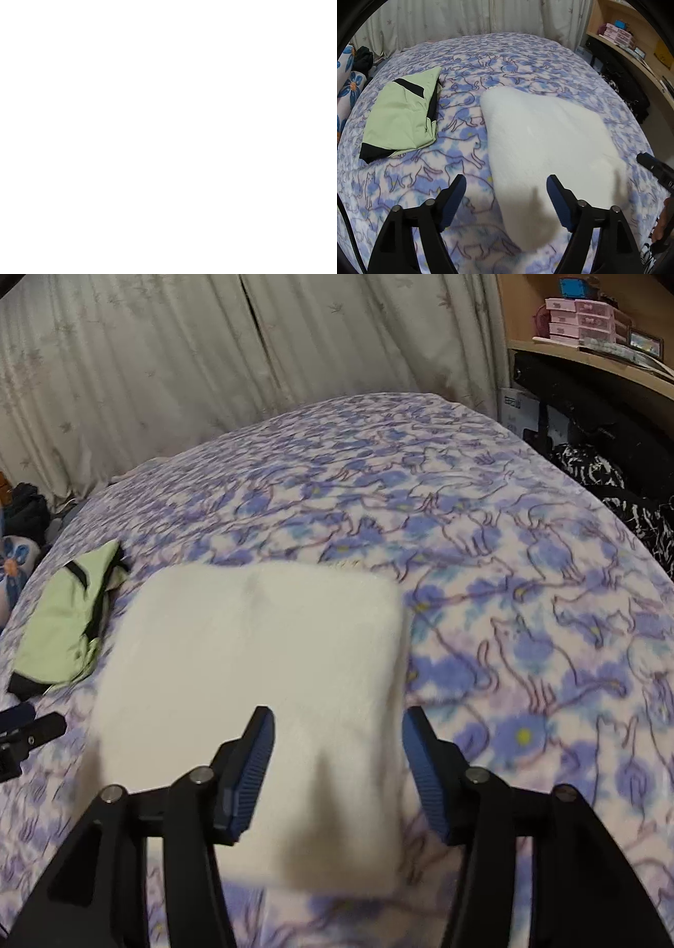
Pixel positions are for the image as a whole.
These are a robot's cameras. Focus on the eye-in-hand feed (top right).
Question: What's the depth to the folded white fluffy garment @ (x=543, y=143)?
Answer: 20.0 centimeters.

Question: depth from camera for the point at (x=419, y=166)
Answer: 23.2 centimeters.

Question: camera to the point at (x=460, y=131) distance pls
Answer: 28.8 centimeters.

Question: what depth is the point at (x=513, y=245) at
Answer: 16.8 centimeters.

Question: Distance from camera: which is greater, the point at (x=455, y=44) or the point at (x=447, y=101)?
Answer: The point at (x=455, y=44).

Question: Nearer to camera: the point at (x=439, y=91), or the point at (x=573, y=148)?
Answer: The point at (x=573, y=148).

